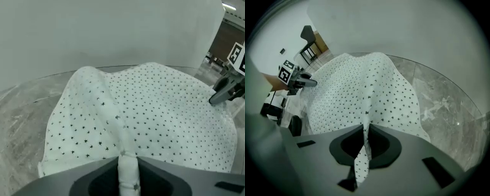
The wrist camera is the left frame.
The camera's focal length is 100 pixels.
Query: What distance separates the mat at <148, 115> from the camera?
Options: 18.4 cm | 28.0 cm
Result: 18.4 cm
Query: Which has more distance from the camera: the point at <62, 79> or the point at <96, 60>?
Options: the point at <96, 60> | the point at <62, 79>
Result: the point at <96, 60>
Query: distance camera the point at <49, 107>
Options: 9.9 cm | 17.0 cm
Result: 17.0 cm
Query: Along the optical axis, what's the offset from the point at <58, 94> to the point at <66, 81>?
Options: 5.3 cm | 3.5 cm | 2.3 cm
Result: 5.3 cm
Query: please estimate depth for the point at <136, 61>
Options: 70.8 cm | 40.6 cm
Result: 40.6 cm
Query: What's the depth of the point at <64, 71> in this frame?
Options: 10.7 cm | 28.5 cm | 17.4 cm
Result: 28.5 cm
